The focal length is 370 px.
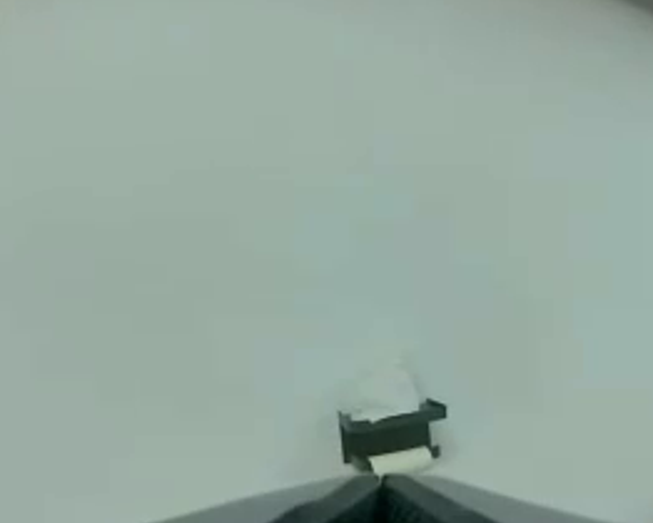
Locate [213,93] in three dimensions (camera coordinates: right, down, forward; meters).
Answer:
(-0.225, -0.330, 0.710)

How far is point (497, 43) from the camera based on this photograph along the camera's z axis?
2.799ft

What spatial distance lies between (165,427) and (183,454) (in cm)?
5.3

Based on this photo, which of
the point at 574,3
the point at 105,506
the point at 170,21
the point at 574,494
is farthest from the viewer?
the point at 574,3

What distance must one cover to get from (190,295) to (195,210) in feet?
0.489

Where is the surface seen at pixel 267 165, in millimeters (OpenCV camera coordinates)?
(-109, -177, 690)

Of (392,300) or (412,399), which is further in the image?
(392,300)

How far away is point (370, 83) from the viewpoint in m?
0.762

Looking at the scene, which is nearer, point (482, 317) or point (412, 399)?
point (412, 399)

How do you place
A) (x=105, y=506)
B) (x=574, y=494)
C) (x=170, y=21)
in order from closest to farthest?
1. (x=105, y=506)
2. (x=574, y=494)
3. (x=170, y=21)

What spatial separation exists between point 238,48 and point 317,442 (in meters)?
0.783

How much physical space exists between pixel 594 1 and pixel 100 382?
1.773 meters

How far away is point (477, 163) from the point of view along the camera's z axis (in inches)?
29.78

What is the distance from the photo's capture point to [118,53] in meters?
0.706

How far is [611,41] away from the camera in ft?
3.144

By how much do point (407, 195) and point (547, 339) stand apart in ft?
1.377

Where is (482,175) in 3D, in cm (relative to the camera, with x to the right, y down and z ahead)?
(32.6, -18.8, 75.1)

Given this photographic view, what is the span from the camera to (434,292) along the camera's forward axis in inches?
26.70

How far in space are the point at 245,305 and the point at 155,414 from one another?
0.773 ft

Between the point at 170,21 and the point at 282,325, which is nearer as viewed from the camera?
the point at 282,325

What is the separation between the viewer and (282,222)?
0.670m

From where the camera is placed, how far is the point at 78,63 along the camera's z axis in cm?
69.1

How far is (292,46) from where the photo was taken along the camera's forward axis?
29.88 inches
